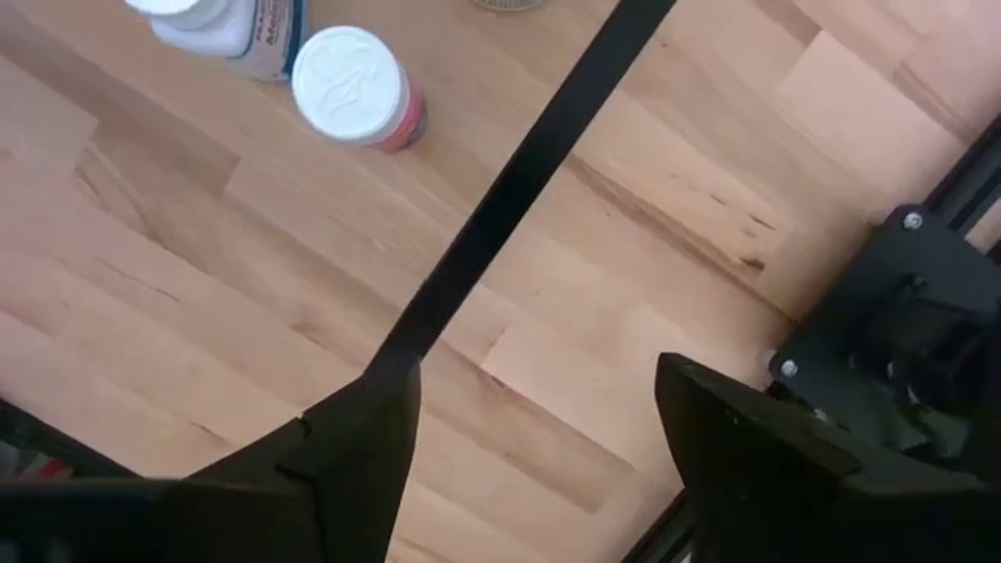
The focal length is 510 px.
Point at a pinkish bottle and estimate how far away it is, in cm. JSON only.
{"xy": [358, 88], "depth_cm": 17.7}
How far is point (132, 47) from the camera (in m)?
0.286
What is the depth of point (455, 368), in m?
0.328
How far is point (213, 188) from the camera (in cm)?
30.4
